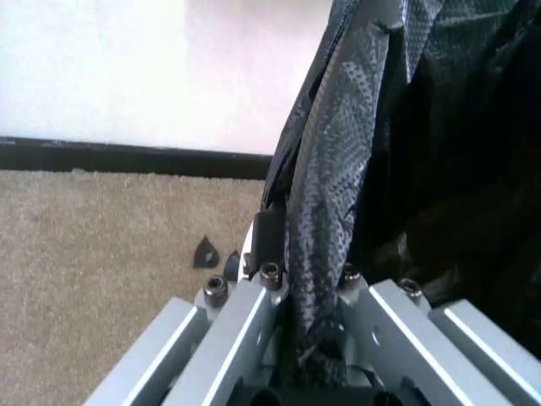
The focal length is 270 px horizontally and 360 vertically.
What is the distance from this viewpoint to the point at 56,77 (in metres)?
0.38

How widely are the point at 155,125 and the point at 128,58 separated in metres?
0.10

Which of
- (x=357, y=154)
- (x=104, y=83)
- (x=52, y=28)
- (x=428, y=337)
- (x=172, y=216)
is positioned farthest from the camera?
(x=172, y=216)

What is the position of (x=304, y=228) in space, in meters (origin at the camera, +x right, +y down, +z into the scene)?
(0.012, 0.006, 0.092)

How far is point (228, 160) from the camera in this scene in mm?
542

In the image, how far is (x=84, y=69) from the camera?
37.7cm

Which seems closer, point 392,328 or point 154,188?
point 392,328

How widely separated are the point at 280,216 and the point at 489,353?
7.2 centimetres

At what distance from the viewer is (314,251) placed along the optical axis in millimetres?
90

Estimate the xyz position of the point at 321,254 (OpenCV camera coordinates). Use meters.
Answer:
(0.017, 0.012, 0.090)

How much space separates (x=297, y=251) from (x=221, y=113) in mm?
414

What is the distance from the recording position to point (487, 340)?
0.07m

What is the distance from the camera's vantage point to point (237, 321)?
7.3 centimetres

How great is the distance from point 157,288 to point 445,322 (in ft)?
1.41

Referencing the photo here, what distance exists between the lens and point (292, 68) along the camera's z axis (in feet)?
1.46

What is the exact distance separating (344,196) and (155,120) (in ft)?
1.43

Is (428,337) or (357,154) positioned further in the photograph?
(357,154)

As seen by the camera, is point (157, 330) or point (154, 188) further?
point (154, 188)

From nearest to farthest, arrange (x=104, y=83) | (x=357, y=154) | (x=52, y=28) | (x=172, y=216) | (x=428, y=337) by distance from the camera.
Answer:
(x=428, y=337) → (x=357, y=154) → (x=52, y=28) → (x=104, y=83) → (x=172, y=216)

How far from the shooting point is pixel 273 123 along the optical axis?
512 millimetres

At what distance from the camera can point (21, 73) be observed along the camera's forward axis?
0.36 meters

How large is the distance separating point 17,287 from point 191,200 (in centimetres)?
26.5

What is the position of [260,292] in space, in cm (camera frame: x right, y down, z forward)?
(-0.3, 2.0, 8.2)
